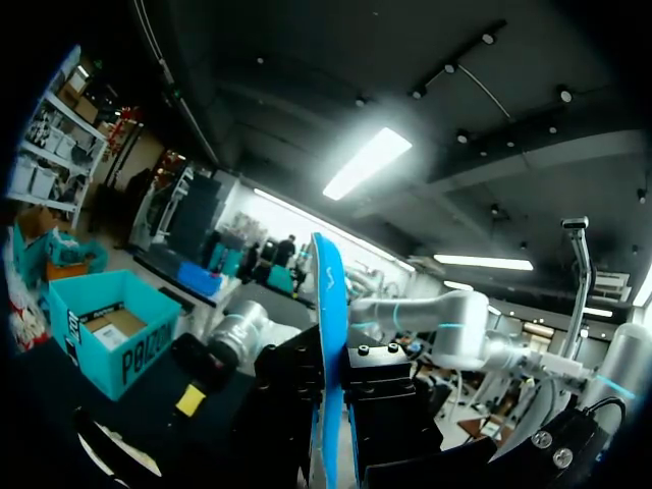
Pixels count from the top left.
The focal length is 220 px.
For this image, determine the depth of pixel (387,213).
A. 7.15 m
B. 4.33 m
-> B. 4.33 m
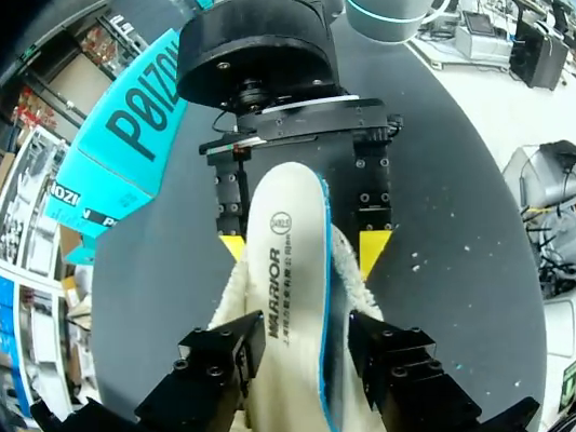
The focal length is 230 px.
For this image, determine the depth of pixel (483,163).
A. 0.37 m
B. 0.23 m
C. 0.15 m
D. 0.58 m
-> C. 0.15 m
